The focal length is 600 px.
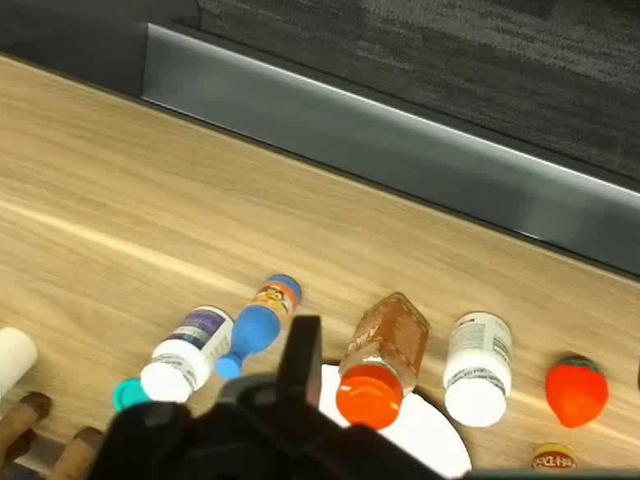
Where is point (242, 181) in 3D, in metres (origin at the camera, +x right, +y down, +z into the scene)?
(-0.059, -0.045, 0.469)

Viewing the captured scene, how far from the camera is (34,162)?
1.702ft

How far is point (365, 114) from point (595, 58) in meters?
0.535

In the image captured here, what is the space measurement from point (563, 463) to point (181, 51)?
3.983 feet

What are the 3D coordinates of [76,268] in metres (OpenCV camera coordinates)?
(-0.214, 0.025, 0.553)

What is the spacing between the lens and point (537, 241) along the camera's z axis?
0.426 m

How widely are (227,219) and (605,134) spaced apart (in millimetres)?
1176

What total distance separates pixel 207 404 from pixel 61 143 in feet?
0.867

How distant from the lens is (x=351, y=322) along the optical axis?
49.1 centimetres

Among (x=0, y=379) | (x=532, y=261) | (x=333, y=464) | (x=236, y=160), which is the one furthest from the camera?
(x=0, y=379)

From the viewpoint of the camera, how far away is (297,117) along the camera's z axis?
4.513ft

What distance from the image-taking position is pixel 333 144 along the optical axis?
4.509 ft

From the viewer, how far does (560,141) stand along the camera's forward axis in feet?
4.604

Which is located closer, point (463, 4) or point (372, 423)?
point (372, 423)

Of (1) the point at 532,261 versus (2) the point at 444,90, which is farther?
(2) the point at 444,90

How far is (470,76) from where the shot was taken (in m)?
1.410

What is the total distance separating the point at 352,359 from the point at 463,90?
1.157 metres

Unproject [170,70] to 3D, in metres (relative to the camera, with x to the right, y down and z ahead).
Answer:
(-0.339, -0.388, 1.416)

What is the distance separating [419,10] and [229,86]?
1.547 feet

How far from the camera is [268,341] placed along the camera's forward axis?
0.433 meters

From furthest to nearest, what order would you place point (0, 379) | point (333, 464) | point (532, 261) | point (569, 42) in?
point (569, 42)
point (0, 379)
point (532, 261)
point (333, 464)

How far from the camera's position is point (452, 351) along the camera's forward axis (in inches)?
16.69

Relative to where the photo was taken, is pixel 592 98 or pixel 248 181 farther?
pixel 592 98
